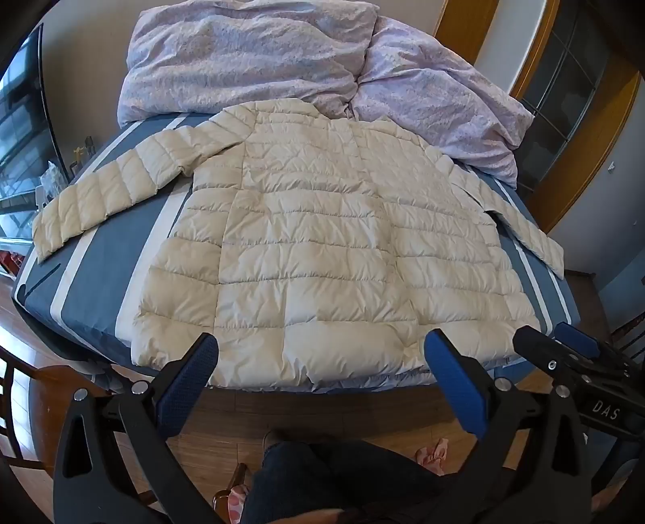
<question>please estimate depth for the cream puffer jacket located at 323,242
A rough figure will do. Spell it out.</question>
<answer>two hundred eighty-four millimetres</answer>
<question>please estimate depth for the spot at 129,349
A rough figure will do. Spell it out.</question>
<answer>two hundred one millimetres</answer>
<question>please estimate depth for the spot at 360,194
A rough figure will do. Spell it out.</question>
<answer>three hundred forty-four millimetres</answer>
